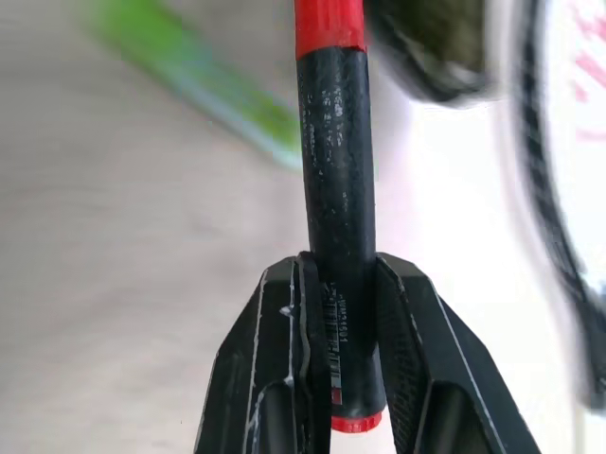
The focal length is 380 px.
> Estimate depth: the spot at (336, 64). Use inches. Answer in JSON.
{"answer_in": 3.2}
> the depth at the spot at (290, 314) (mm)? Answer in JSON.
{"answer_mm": 67}
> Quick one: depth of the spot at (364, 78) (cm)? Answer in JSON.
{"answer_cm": 8.4}
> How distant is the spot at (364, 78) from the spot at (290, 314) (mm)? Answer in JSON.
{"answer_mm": 55}
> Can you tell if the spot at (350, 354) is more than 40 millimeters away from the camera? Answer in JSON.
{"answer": true}
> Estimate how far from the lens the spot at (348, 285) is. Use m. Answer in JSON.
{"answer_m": 0.087}
